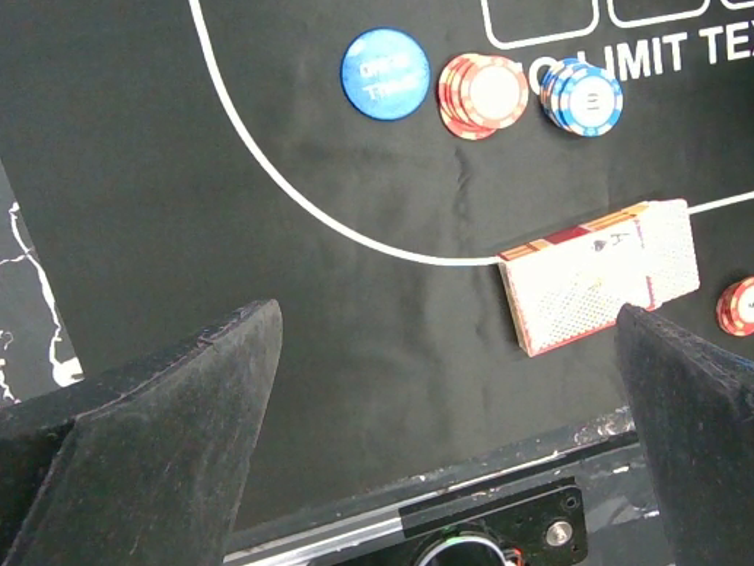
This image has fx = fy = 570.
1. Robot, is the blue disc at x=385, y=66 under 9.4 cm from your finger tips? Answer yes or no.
No
